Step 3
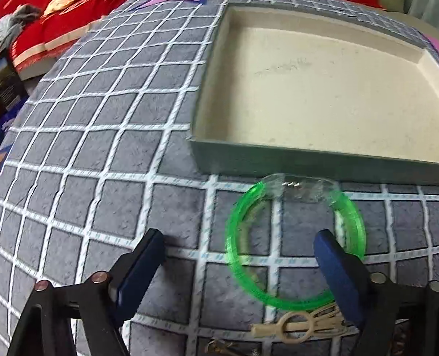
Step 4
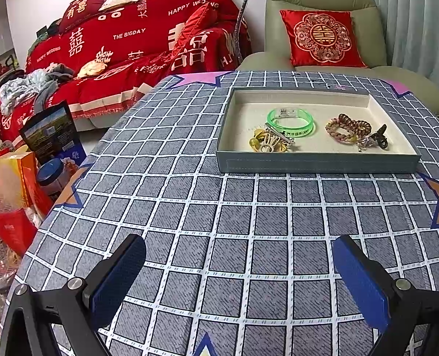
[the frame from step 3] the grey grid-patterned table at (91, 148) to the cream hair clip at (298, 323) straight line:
0.185 meters
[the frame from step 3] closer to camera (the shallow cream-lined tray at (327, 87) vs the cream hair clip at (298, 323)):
the cream hair clip
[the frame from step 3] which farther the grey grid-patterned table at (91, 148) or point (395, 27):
point (395, 27)
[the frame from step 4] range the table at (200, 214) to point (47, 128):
0.602 meters
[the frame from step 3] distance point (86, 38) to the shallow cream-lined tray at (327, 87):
0.364 meters
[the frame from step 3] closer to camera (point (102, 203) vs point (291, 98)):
point (102, 203)
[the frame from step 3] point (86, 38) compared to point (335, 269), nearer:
point (335, 269)
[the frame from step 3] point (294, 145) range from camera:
0.144 meters
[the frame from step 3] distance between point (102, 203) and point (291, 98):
0.161 meters
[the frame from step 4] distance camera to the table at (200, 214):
0.252 meters
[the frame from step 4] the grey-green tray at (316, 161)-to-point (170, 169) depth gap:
0.060 meters
